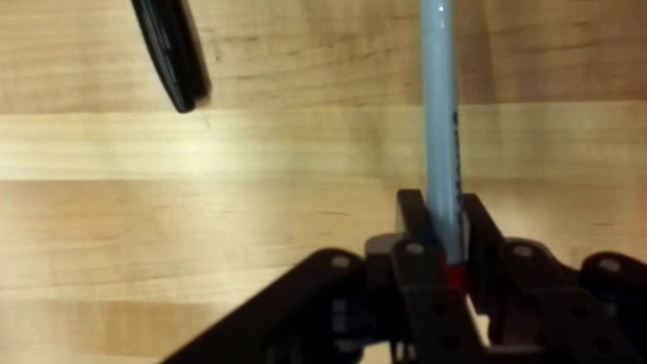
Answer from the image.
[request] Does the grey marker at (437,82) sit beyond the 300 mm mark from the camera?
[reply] no
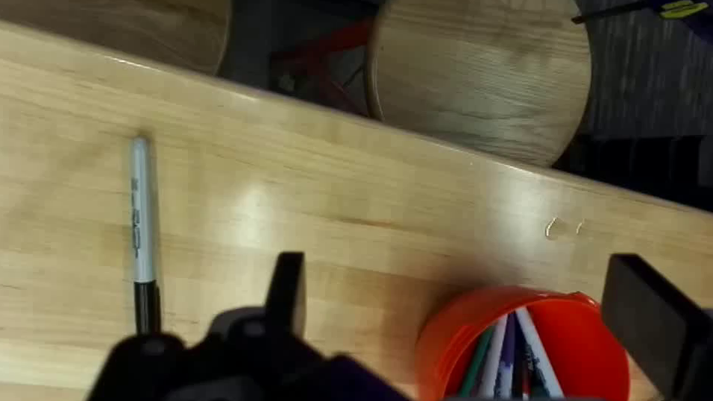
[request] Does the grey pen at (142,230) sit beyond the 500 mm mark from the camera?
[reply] no
